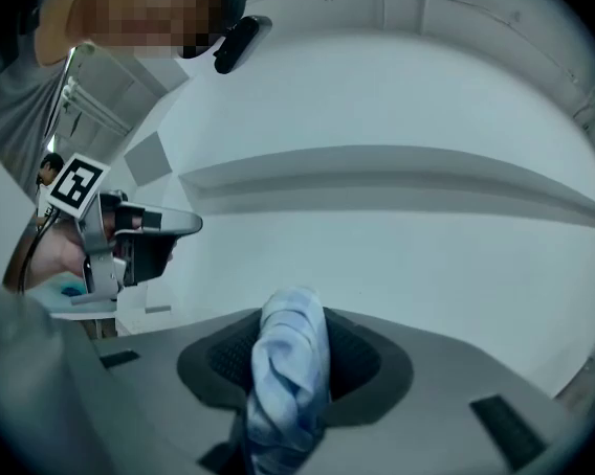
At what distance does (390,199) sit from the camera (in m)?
0.511

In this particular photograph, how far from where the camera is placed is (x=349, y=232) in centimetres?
52.4

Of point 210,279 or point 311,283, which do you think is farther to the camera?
point 210,279

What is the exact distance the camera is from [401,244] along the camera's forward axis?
47.2 centimetres

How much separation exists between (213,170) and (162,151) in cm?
26.6

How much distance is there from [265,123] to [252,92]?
32.7cm

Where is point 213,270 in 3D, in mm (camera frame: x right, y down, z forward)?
(-358, 142, 622)

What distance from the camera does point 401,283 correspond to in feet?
1.468

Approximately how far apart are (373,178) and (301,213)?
0.998ft

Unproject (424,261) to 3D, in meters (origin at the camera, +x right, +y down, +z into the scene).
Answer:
(0.420, 0.080, 0.441)

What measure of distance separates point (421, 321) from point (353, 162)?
575mm

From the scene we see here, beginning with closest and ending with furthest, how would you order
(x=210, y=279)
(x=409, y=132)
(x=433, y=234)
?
1. (x=409, y=132)
2. (x=433, y=234)
3. (x=210, y=279)

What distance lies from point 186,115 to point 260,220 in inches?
26.38

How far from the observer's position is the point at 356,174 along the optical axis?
554 mm

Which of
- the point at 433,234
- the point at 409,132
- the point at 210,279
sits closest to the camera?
the point at 409,132

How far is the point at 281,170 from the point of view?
1.856 ft

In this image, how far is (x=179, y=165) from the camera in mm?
590

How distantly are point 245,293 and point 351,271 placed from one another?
0.390 meters

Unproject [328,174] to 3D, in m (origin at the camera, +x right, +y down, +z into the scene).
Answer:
(0.119, -0.243, 0.578)

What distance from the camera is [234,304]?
56.6cm

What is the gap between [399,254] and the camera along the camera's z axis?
18.40 inches

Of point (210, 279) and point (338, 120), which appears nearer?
point (338, 120)
